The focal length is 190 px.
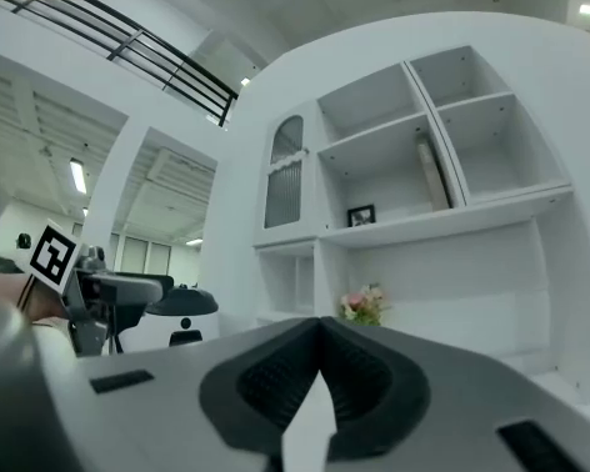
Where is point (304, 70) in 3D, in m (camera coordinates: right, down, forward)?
(0.045, -1.471, 1.335)

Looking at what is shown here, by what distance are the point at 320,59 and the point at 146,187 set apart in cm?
297.8

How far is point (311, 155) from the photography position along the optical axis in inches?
25.26

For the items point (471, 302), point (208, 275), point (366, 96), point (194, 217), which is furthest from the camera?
point (194, 217)

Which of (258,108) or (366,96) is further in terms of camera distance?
(258,108)

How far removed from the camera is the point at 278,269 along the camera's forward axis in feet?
2.617

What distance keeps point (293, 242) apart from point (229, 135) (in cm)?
187.8

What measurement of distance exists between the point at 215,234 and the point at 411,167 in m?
1.448

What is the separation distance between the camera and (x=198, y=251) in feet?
21.196

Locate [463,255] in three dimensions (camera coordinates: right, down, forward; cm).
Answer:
(53.9, 7.1, 47.2)

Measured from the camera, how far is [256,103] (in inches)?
67.76

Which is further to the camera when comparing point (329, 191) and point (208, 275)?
point (208, 275)

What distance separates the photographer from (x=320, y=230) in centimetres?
58.1

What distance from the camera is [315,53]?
132.2 cm

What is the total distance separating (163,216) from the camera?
401.8 cm

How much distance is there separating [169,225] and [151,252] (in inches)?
76.39

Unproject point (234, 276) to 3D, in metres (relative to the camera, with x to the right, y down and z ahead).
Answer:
(-0.398, 0.266, 1.214)

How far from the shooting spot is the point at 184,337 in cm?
79.2

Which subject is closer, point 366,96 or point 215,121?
point 366,96

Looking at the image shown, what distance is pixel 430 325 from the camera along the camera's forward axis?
494 millimetres

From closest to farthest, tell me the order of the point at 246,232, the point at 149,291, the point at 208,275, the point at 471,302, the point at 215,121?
the point at 149,291 → the point at 471,302 → the point at 246,232 → the point at 208,275 → the point at 215,121

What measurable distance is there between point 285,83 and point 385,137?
59.17 inches

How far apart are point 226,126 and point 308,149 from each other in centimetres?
208.1
